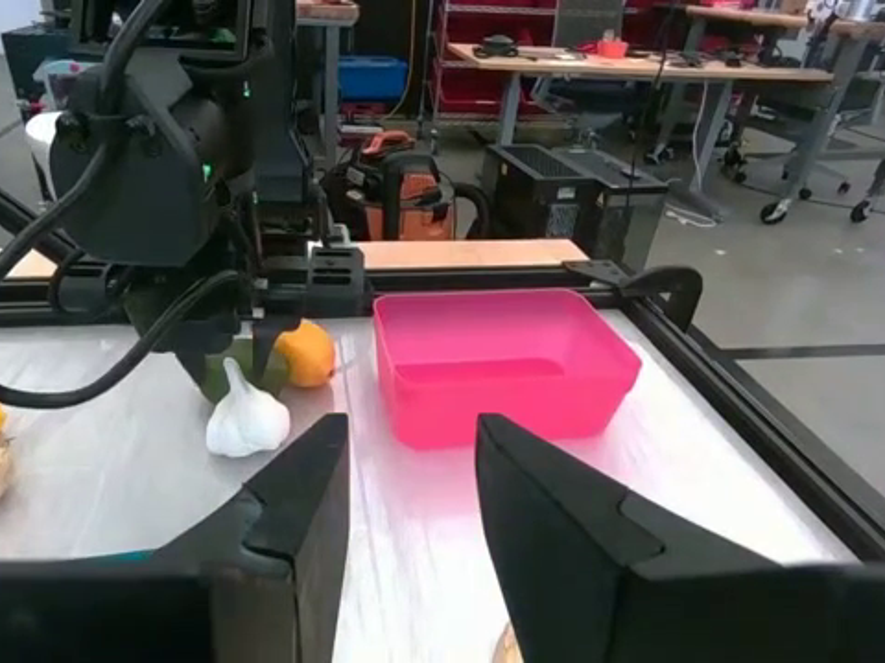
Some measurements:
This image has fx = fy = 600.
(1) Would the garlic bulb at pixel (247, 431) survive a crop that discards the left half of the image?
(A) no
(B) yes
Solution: A
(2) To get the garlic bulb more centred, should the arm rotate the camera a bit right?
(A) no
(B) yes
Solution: A
